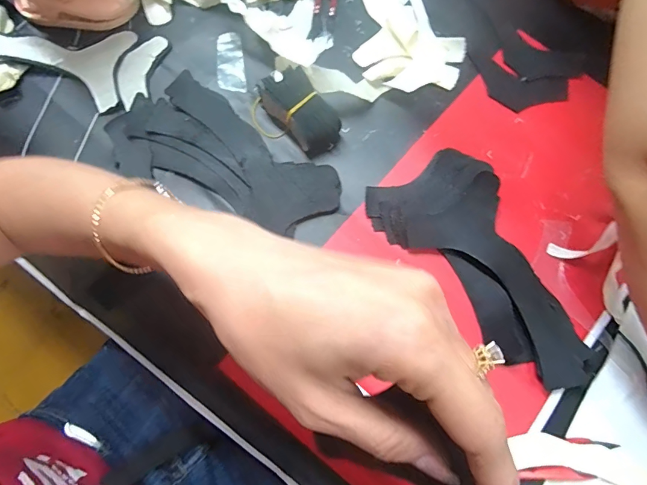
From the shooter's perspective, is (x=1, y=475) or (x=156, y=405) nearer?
(x=1, y=475)

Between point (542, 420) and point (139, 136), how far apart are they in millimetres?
433

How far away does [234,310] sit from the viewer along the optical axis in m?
0.146

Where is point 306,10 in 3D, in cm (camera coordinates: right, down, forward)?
(-1.7, -24.5, 42.3)

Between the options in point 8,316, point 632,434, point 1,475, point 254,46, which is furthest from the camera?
point 8,316

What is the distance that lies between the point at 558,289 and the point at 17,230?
0.408 m

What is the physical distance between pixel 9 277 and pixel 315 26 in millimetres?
1085

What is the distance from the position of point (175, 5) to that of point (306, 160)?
0.226 metres

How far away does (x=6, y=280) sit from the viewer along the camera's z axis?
41.51 inches

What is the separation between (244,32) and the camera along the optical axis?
41.7 cm

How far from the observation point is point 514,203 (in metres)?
0.373

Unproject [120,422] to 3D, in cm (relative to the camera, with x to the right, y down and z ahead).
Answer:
(-21.1, 18.6, 41.5)

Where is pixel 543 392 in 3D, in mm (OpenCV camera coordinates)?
(180, 123, 329)

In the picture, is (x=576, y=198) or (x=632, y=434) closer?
(x=632, y=434)

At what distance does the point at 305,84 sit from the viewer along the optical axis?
366mm

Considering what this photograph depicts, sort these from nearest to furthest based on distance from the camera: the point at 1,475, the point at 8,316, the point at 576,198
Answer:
1. the point at 1,475
2. the point at 576,198
3. the point at 8,316

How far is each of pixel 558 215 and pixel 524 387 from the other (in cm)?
15.9

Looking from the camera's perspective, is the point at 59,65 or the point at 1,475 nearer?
the point at 1,475

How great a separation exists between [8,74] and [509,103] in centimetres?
49.0

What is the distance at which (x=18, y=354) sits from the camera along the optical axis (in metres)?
1.042

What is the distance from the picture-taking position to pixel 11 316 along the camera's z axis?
1.056 metres

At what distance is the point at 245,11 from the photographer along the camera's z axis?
0.378m

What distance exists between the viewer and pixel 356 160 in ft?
1.264
